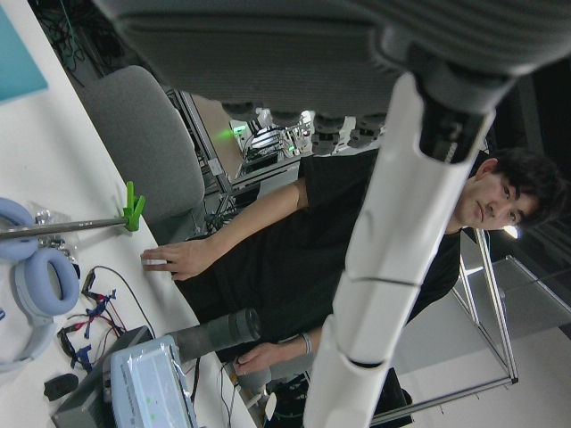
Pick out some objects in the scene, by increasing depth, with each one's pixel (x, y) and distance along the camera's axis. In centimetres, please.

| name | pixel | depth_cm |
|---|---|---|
| metal rod | [29, 230] | 54.8 |
| blue headphones | [34, 294] | 55.1 |
| light blue box | [20, 76] | 71.7 |
| dark grey cylinder | [225, 332] | 97.4 |
| green clamp | [132, 212] | 101.6 |
| grey office chair | [149, 143] | 131.8 |

